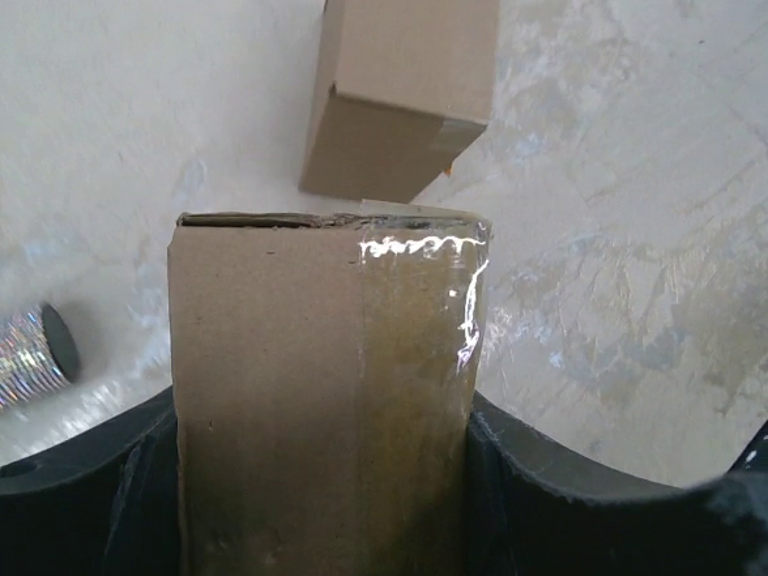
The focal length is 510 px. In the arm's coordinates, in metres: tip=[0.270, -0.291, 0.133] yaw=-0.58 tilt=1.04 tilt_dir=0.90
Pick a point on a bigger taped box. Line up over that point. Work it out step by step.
Bigger taped box: at (328, 332)
Going straight down, the gripper lands at: (330, 371)
Offset right in the picture ≈ -0.007 m
Offset up in the picture ≈ 0.005 m
Picture right, in the arm's axes = (cos(yaw), sin(yaw)) = (cos(-0.58), sin(-0.58)) = (0.836, -0.548)
Picture up, in the arm's axes = (-sin(yaw), cos(yaw)) = (0.548, 0.836)
Move = offset right × picture right + offset up × picture up = -0.007 × (0.836, -0.548) + 0.005 × (0.548, 0.836) = (-0.003, 0.008) m
Target = tip + move = (0.270, -0.291) + (-0.003, 0.008) = (0.267, -0.283) m
Length of the move = √((-0.003)² + 0.008²) = 0.009 m
Lined up already (within 0.02 m)? 0.009 < 0.02, so yes
